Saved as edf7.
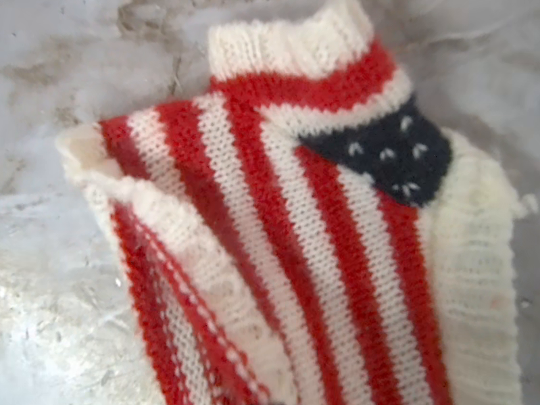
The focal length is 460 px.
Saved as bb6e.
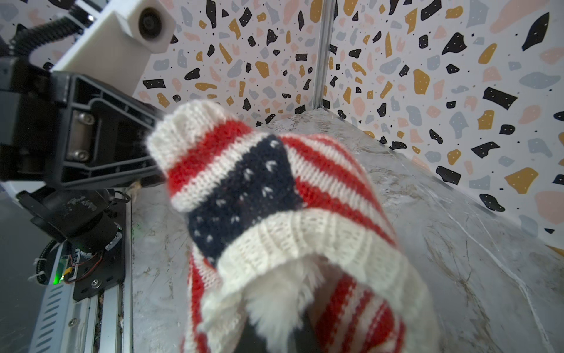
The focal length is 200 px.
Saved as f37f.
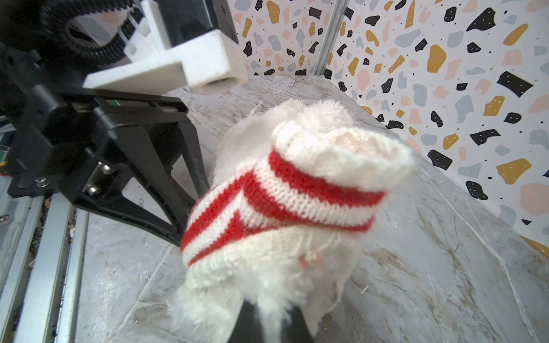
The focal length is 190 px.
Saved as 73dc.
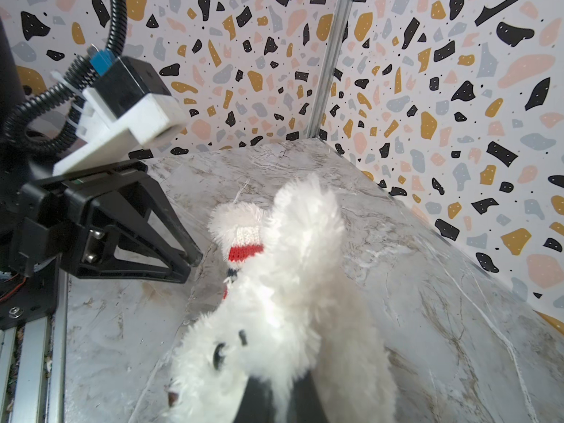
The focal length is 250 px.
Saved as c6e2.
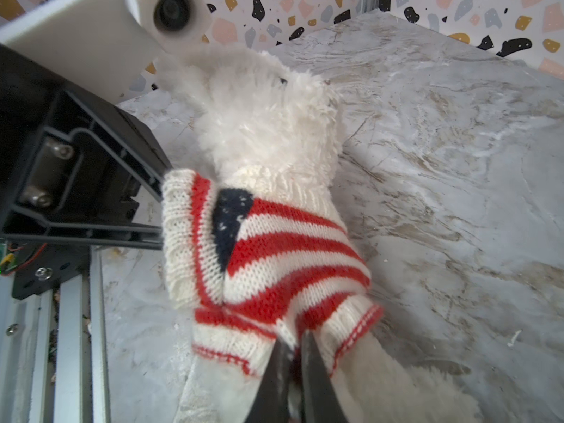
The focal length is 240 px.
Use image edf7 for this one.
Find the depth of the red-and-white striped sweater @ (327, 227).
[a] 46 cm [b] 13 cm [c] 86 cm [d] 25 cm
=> b
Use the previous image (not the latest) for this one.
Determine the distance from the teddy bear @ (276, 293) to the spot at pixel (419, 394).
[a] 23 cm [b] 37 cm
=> b
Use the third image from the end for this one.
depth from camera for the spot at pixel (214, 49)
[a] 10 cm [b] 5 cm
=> a
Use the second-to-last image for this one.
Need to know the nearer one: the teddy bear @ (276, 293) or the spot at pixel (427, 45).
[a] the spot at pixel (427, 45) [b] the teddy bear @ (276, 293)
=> b
